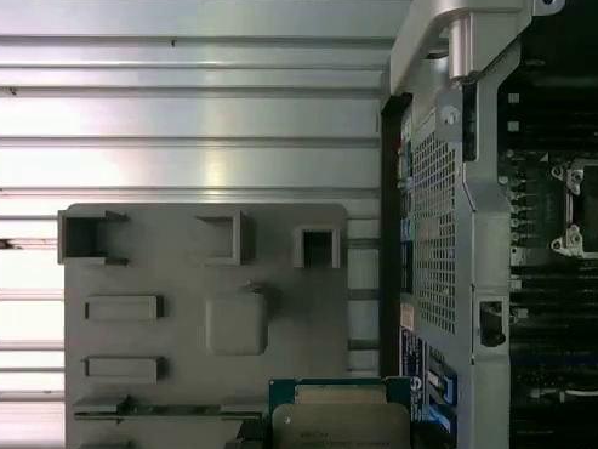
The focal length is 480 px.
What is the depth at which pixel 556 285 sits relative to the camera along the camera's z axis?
1.161 feet

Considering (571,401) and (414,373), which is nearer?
(571,401)

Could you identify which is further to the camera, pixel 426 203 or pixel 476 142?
pixel 426 203

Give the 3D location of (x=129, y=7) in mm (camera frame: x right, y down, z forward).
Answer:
(-133, -169, 388)

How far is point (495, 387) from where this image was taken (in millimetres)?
202

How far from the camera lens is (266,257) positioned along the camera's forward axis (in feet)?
1.210

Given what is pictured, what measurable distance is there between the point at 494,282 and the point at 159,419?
10.53 inches

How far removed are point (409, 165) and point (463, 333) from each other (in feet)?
0.495

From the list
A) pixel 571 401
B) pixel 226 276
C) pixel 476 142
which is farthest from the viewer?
pixel 226 276

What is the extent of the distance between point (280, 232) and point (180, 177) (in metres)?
0.090

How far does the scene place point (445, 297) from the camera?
9.75 inches

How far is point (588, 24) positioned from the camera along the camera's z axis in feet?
0.837

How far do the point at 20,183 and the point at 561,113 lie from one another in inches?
16.57

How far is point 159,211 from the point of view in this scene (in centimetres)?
37.1

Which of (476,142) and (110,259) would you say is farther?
(110,259)

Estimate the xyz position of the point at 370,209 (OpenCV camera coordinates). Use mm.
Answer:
(56, -12, 378)

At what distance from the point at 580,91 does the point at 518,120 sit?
57 mm

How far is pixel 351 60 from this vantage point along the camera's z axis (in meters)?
0.385

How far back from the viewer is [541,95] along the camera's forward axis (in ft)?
1.194

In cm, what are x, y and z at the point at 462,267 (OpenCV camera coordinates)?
(7.6, 2.0, 21.9)

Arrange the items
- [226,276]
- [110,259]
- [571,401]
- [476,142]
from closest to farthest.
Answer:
1. [476,142]
2. [571,401]
3. [110,259]
4. [226,276]

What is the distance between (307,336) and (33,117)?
274 mm

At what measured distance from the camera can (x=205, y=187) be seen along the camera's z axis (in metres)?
0.379
